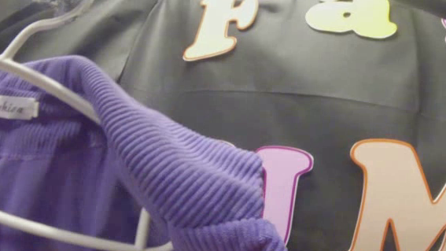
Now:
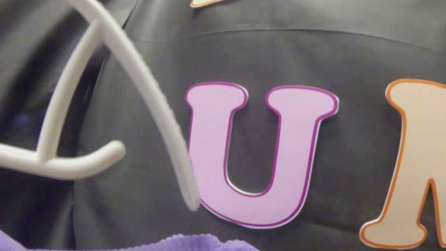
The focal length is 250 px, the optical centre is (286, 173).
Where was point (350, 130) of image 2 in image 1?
[323, 181]
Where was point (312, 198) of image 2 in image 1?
[295, 238]
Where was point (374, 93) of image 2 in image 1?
[342, 150]
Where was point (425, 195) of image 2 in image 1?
[386, 232]
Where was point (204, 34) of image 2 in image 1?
[197, 90]
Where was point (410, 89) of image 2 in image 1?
[370, 148]
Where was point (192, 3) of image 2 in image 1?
[184, 56]
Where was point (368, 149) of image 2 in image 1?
[338, 197]
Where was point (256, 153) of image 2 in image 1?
hidden
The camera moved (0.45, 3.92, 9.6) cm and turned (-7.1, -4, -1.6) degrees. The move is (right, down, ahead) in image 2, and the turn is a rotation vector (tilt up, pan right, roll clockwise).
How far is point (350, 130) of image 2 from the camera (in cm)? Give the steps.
Match in image 1: (323, 181)
Lens distortion: too large to triangulate
Depth by eye ≈ 37.8 cm
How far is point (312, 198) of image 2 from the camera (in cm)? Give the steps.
Match in image 1: (295, 238)
Lens distortion: too large to triangulate
Depth by eye ≈ 41.5 cm
